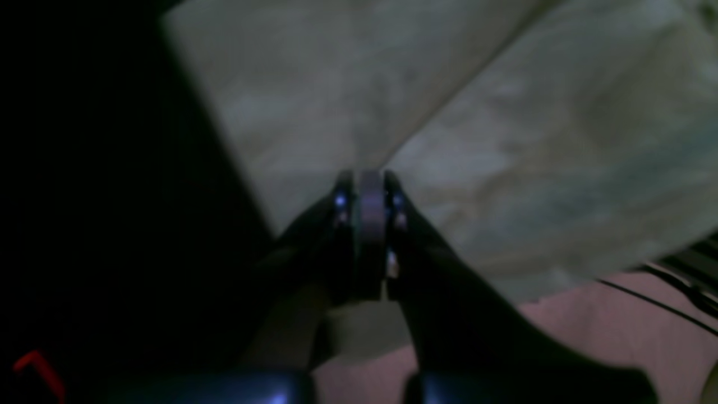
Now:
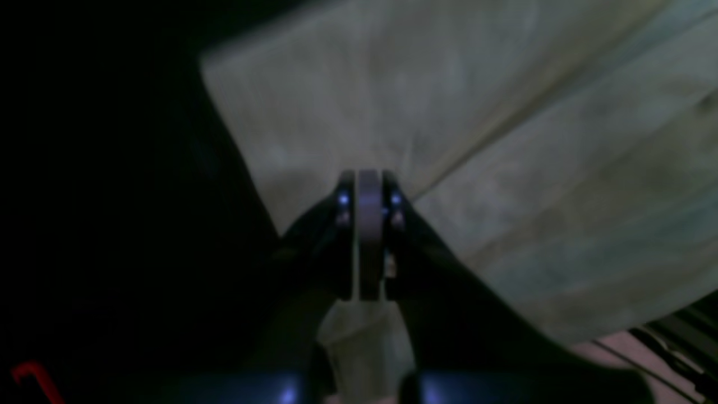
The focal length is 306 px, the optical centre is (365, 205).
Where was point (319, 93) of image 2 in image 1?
[294, 29]
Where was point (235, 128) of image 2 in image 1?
[209, 79]
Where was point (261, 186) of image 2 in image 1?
[245, 141]
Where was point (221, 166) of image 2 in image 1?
[201, 124]
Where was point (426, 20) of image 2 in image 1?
out of view
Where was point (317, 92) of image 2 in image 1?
[292, 28]
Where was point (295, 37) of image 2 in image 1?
out of view
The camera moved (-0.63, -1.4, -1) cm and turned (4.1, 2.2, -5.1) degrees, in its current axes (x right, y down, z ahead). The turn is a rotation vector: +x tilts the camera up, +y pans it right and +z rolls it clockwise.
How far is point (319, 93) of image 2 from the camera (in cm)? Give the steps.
In image 1: (294, 29)
Lens distortion: small
With the camera's turn undone = (294, 29) rotated by (-4.1, -2.2, 5.1) degrees = (299, 50)
Disparity in y = 50 - 93 = -43 px
Pixels from centre = 50 - 205 = -155 px
Depth = (focal length * move down - pixels from centre * move ahead) / disparity = (306 * (-1.4) - (-155) * (-1)) / (-43) = (-428.4 - 155) / (-43) = -583.4 / (-43) = 13.6 cm
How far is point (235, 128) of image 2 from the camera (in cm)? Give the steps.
In image 1: (209, 79)
Lens distortion: small
With the camera's turn undone = (209, 79) rotated by (-4.1, -2.2, 5.1) degrees = (209, 88)
Disparity in y = 88 - 128 = -40 px
Pixels from centre = 88 - 205 = -117 px
Depth = (focal length * move down - pixels from centre * move ahead) / disparity = (306 * (-1.4) - (-117) * (-1)) / (-40) = (-428.4 - 117) / (-40) = -545.4 / (-40) = 13.6 cm
